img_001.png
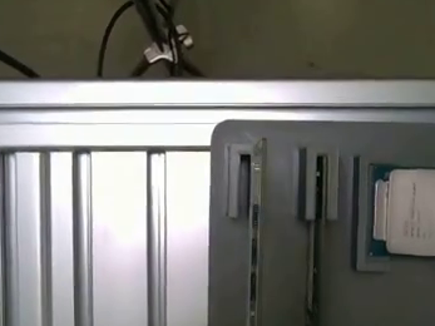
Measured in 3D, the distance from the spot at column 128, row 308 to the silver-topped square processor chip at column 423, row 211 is 16 centimetres.
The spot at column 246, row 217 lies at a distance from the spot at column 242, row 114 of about 6 centimetres.
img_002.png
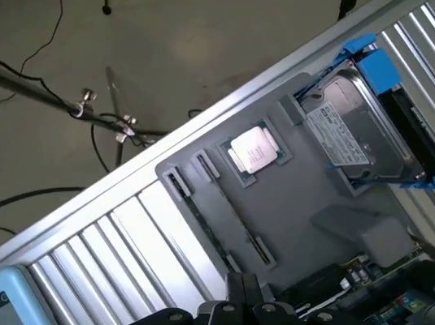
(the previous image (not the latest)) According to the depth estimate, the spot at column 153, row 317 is 26 centimetres from the camera.
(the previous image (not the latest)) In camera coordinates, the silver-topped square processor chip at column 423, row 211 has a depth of 24 centimetres.
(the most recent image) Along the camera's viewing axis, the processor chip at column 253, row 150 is 35 centimetres out.
